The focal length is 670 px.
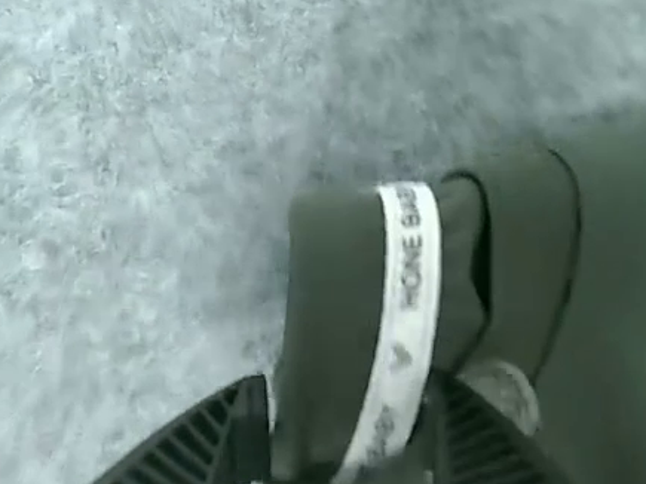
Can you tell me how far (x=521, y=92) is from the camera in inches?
6.29

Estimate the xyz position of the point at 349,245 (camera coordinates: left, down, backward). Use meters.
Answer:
(-0.005, 0.001, -0.124)

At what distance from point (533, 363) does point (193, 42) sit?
0.359 ft

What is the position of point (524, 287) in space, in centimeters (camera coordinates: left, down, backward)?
(-4.2, 0.9, -14.1)

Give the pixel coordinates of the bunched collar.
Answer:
(409, 309)

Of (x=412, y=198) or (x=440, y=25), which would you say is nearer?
(x=412, y=198)

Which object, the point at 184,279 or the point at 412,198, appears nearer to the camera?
the point at 412,198

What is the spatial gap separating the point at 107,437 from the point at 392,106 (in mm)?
106

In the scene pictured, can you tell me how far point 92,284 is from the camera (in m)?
0.163

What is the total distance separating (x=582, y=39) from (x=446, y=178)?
0.045 m

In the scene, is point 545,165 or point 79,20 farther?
point 79,20

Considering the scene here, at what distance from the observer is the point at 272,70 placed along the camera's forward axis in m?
0.164

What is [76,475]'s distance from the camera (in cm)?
16.1

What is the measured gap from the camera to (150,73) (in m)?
0.166

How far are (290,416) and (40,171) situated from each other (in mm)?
90

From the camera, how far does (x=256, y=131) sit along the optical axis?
0.163m

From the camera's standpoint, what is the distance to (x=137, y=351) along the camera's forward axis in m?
0.162

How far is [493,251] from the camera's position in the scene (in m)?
0.137
